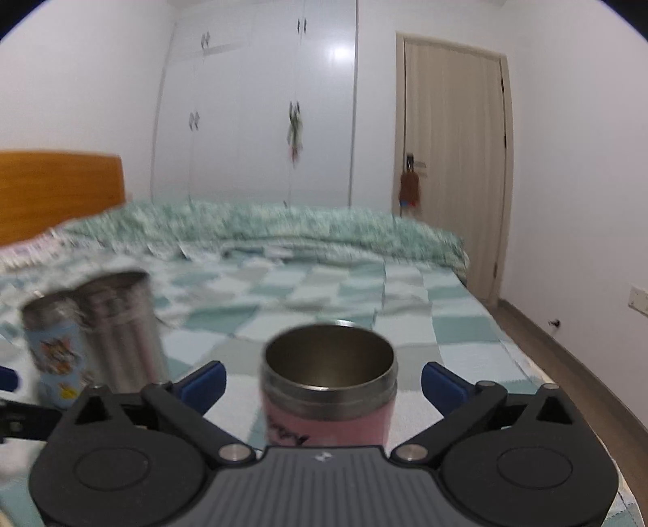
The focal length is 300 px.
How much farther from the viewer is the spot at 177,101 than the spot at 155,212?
0.78 meters
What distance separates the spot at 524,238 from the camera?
1.69 meters
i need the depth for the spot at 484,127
1.71 meters
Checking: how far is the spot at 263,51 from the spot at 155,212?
1.64 meters
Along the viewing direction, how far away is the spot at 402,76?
1.69 meters
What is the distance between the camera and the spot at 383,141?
1.85 meters
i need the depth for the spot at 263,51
1.73 meters
